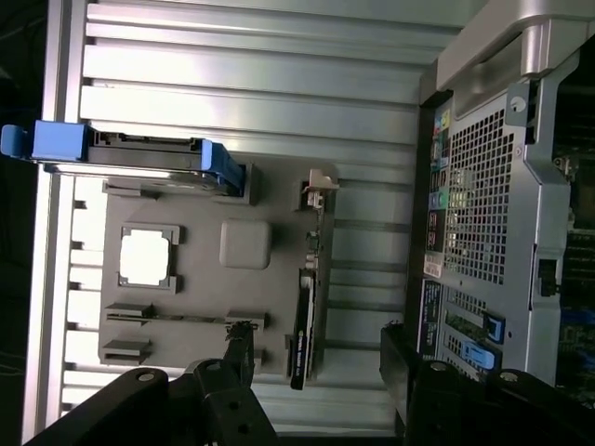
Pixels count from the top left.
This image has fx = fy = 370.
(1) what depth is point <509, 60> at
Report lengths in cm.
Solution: 23.4 centimeters
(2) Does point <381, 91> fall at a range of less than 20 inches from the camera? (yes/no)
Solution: yes
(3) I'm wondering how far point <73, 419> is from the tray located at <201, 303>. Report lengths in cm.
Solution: 27.6 centimeters
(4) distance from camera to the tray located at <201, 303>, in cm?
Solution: 35.1 centimeters
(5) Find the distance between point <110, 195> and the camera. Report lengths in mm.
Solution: 347 millimeters
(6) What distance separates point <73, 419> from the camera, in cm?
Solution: 8.0 centimeters
